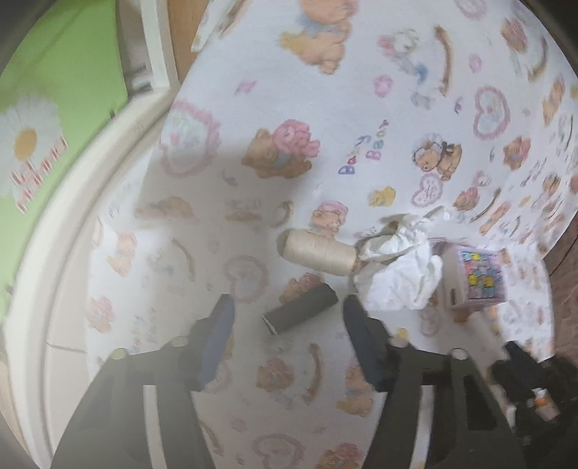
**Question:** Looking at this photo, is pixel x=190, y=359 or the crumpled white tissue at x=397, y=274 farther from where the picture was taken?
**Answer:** The more distant is the crumpled white tissue at x=397, y=274.

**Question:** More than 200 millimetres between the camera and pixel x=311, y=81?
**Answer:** Nope.

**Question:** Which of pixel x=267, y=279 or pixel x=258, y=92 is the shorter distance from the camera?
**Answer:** Pretty sure it's pixel x=258, y=92.

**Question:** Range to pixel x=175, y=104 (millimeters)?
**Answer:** I'd estimate 66 millimetres.

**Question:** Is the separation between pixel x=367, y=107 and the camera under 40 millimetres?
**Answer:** Nope.

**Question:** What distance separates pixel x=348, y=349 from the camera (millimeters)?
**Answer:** The depth is 136 millimetres.

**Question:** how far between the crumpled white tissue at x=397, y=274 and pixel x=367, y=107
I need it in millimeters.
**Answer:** It comes to 109 millimetres.

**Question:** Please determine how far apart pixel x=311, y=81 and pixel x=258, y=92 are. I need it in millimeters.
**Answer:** Around 20 millimetres.

